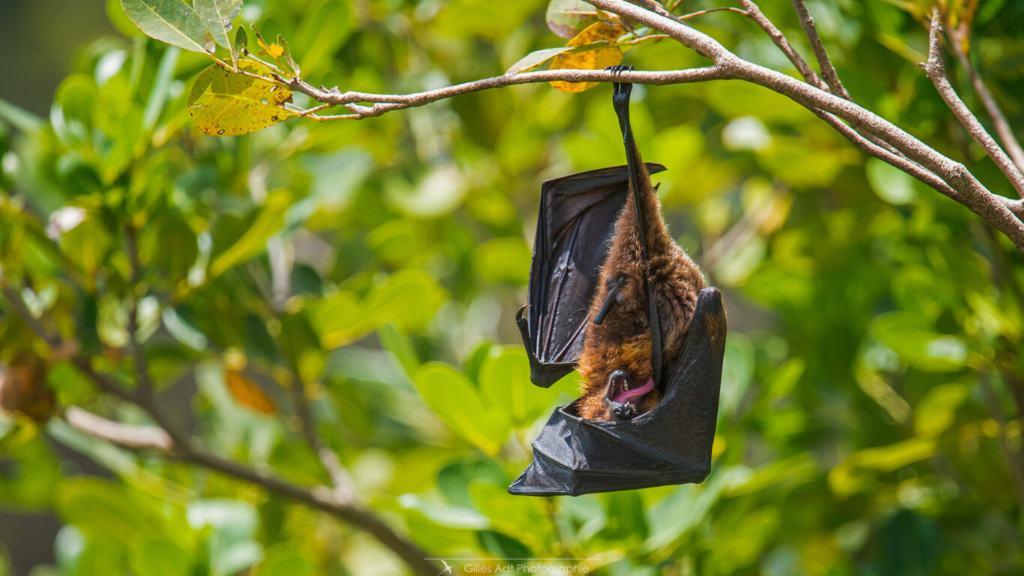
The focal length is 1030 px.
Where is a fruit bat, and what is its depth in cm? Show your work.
Position in the image: (620, 336)
Endpoints: (617, 69), (629, 486)
Size in pixels = √((629 − 617)² + (486 − 69)²) = 417 px
Actual size ≈ 28.8 cm
Distance = focal length × actual size ÷ size in pixels = 1030 × 28.8 ÷ 417 = 71.1 cm
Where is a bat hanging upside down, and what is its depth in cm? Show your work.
Position in the image: (629, 297)
Endpoints: (620, 67), (626, 416)
Size in pixels = √((626 − 620)² + (416 − 67)²) = 349 px
Actual size ≈ 24.2 cm
Distance = focal length × actual size ÷ size in pixels = 1030 × 24.2 ÷ 349 = 71.4 cm
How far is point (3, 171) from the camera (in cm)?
89.5
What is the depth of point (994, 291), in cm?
87.9
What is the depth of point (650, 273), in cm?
69.4
